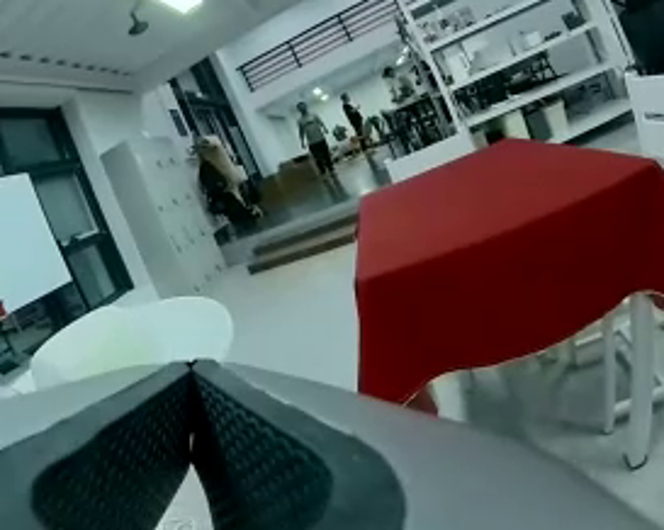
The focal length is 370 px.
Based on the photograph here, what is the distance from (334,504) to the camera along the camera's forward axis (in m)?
0.06

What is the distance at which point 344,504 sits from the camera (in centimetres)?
6.1

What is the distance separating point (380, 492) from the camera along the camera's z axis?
6.4cm

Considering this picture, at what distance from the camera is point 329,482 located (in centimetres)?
6.7

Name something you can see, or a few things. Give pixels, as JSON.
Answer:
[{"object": "plate", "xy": [125, 339]}, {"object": "red table", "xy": [514, 261]}]
